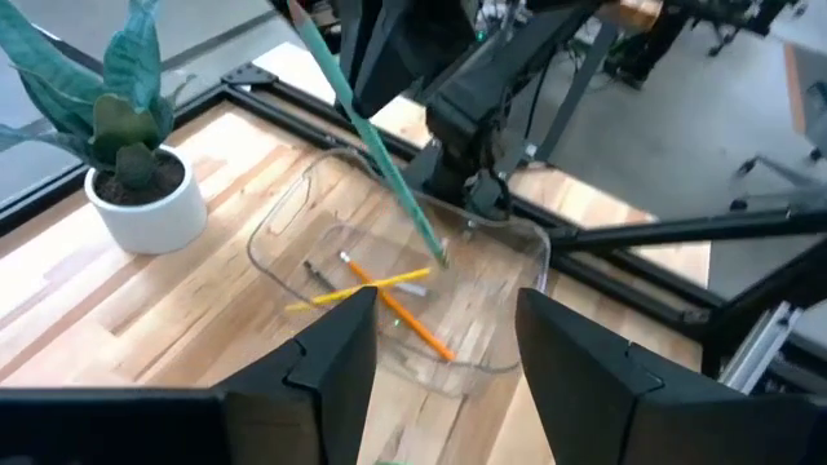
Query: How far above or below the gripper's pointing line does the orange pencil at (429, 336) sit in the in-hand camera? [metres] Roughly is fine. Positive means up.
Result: -0.20
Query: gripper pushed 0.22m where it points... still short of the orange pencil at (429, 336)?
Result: yes
